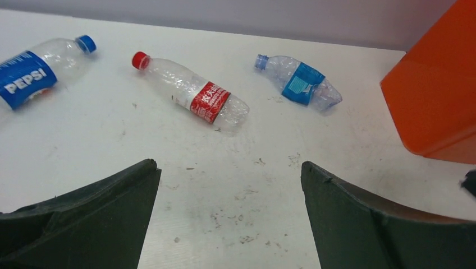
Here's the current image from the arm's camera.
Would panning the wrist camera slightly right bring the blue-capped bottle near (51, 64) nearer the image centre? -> no
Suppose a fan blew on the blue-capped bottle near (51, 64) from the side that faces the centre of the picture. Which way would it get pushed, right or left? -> left
